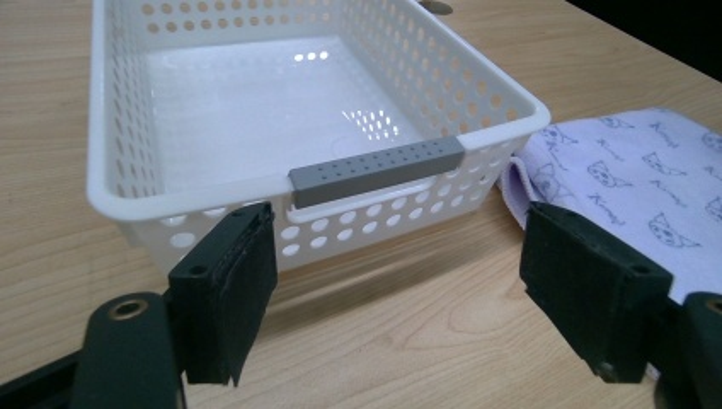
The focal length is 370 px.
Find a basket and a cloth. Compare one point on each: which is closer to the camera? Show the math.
Basket: pixel (322, 106), depth ≈ 31.1 cm
Cloth: pixel (625, 166), depth ≈ 26.9 cm
Comparison: 26.9 < 31.1
Closer to the camera: cloth
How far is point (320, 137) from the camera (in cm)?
28.5
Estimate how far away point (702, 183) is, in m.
0.263
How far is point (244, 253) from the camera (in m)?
0.079
